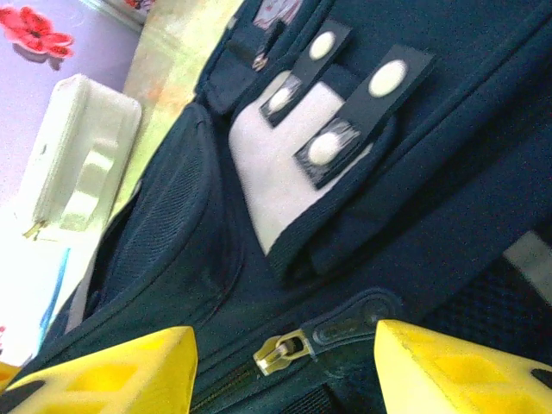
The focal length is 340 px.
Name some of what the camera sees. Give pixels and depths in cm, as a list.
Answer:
- brass zipper slider [280,349]: 10.8 cm

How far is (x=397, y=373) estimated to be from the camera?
0.077 meters

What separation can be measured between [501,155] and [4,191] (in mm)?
748

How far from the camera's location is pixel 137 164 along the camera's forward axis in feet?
1.624

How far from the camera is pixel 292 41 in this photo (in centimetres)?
19.6

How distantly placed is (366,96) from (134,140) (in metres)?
0.473

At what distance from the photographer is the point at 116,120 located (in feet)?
1.615

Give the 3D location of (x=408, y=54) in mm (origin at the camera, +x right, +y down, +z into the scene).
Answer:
(47, -55, 120)

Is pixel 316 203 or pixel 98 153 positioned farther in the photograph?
pixel 98 153

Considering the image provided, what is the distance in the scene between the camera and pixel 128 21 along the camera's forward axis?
2.253 ft

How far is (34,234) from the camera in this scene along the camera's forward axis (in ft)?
1.489

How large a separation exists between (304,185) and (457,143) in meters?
0.054

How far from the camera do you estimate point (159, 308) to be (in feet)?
0.423

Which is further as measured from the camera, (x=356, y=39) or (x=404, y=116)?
(x=356, y=39)

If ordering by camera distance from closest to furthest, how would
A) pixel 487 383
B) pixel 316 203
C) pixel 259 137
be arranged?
pixel 487 383
pixel 316 203
pixel 259 137

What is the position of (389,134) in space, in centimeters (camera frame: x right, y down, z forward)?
(3.8, -2.5, 11.4)

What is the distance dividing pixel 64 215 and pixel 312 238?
0.474m

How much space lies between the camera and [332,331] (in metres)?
0.104
